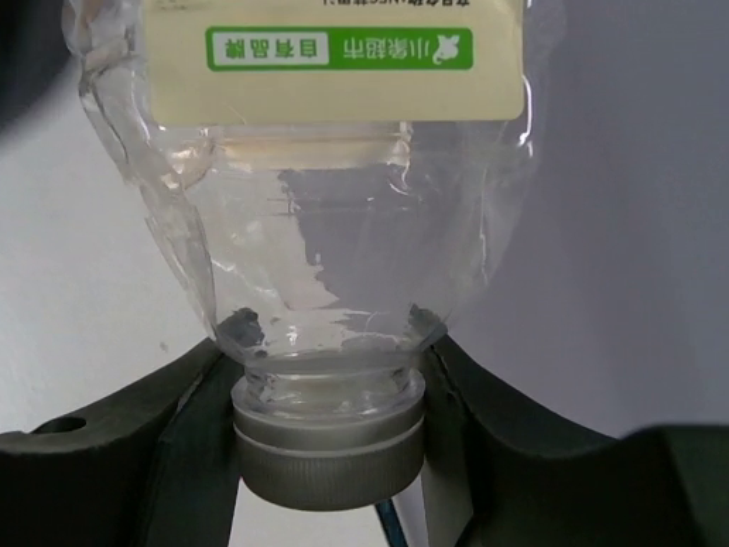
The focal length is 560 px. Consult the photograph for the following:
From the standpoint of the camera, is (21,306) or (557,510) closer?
(557,510)

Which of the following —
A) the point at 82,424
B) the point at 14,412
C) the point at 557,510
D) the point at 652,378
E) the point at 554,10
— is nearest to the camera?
the point at 557,510

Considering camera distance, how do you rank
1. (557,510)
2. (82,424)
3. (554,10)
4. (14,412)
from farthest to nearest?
(554,10)
(14,412)
(82,424)
(557,510)

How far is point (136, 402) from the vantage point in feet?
0.283

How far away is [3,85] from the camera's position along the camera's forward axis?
28.8 cm

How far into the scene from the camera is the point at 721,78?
0.391 m

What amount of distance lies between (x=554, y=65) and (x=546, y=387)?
11.64 inches

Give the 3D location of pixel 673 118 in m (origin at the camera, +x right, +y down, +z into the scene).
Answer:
(0.233, -0.117, 0.415)

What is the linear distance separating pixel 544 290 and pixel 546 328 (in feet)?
0.124

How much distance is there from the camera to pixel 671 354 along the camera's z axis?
464 mm

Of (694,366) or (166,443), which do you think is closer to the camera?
(166,443)

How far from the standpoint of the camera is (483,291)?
54.8cm

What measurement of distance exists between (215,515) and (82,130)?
47.8cm

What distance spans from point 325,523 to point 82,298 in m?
0.356

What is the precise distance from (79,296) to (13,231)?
0.072 m

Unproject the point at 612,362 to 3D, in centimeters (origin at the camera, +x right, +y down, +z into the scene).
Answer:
(22.1, 7.9, 49.5)

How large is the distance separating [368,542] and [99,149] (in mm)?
522

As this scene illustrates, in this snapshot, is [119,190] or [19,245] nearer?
[19,245]

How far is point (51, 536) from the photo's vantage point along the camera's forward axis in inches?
2.18

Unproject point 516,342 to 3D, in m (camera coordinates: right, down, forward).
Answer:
(0.148, 0.067, 0.543)

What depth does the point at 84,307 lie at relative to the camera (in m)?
0.463

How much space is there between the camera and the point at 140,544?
0.230 feet

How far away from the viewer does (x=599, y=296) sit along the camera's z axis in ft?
1.590
